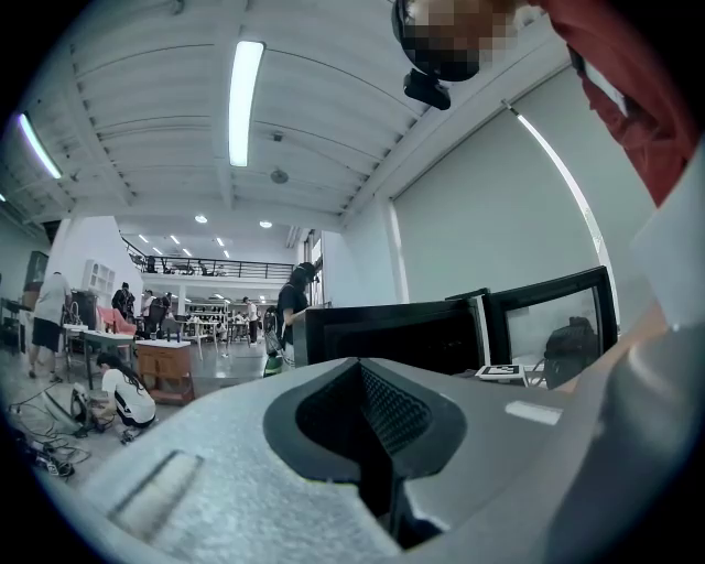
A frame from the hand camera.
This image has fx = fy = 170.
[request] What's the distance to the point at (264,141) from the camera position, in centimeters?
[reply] approximately 139.1 cm
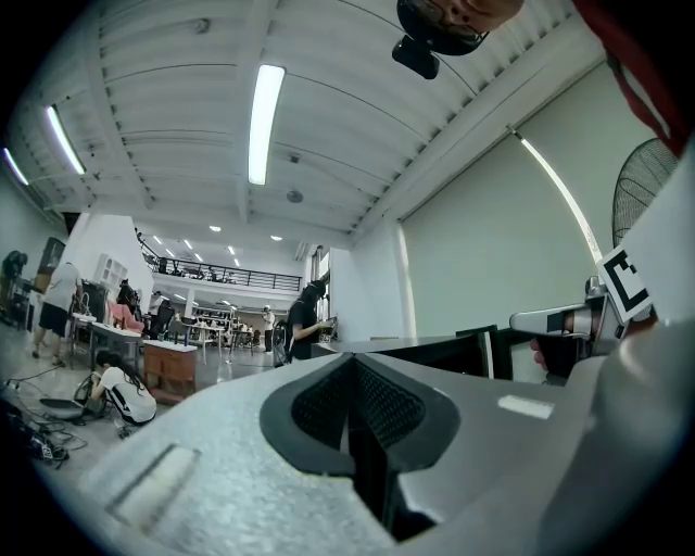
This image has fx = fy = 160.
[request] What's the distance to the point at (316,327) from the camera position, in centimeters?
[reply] approximately 142.7 cm
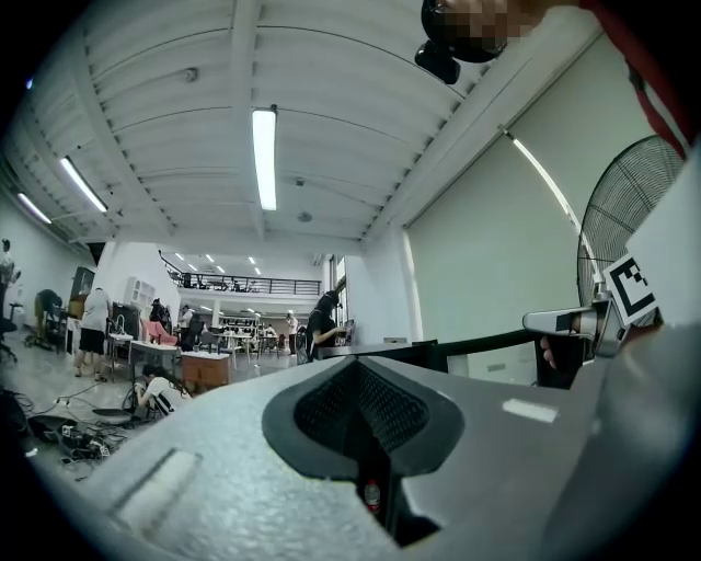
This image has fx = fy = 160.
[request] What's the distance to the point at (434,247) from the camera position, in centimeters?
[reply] approximately 186.9 cm
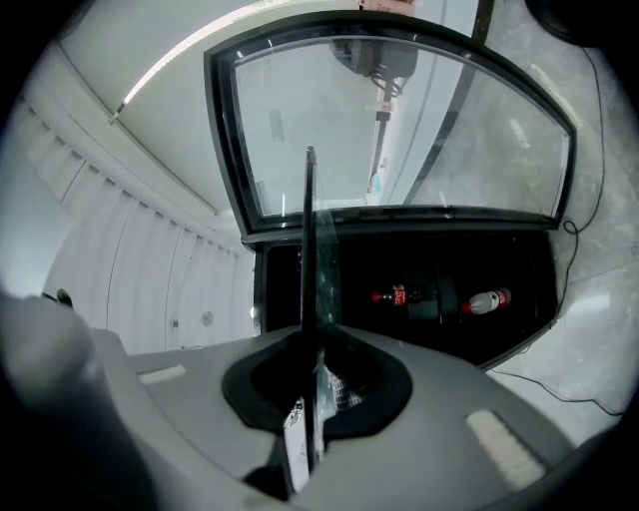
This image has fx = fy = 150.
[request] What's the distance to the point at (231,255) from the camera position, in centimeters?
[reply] approximately 268.7 cm
